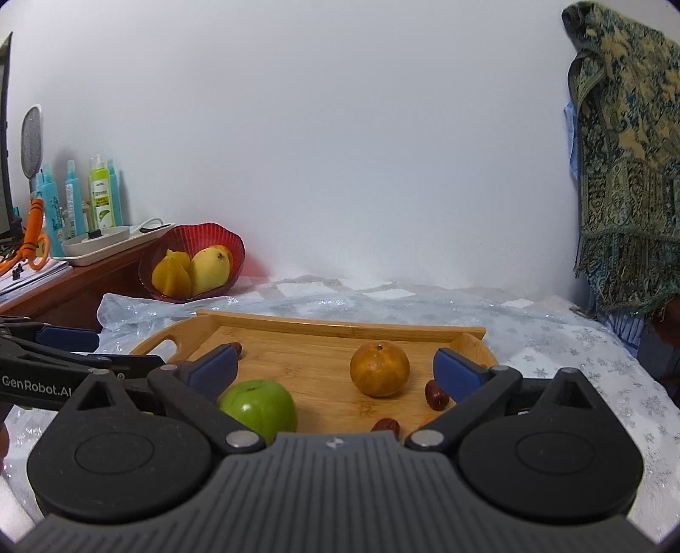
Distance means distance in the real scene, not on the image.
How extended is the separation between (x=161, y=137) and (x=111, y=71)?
1.166 ft

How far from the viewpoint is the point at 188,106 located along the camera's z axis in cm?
63.1

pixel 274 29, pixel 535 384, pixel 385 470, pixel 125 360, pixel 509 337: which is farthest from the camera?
pixel 274 29

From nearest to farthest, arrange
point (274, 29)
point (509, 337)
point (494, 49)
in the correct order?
point (509, 337) → point (494, 49) → point (274, 29)

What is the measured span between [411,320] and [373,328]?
0.309ft

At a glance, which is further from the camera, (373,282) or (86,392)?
(373,282)

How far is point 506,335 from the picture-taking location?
379 mm

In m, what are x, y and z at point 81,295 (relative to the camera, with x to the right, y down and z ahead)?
(-0.451, 0.041, 0.424)

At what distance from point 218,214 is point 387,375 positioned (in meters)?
0.60

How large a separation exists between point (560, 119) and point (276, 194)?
0.65 meters

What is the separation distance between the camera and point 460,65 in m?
0.50

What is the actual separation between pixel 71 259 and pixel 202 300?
0.30 meters

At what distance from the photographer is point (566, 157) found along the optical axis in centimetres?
50.7

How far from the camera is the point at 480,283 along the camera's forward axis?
635 mm

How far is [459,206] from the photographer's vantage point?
597mm

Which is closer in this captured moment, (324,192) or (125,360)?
(125,360)

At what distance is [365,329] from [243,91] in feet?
1.89

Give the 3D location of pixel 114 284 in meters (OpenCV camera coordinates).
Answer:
(-0.430, 0.024, 0.502)

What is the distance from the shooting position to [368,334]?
1.224 feet

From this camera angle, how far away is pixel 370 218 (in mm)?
643

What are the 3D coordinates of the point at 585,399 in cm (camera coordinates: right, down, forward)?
(6.8, 3.5, 6.2)

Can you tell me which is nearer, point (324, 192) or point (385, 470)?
point (385, 470)

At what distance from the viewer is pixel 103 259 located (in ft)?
1.64
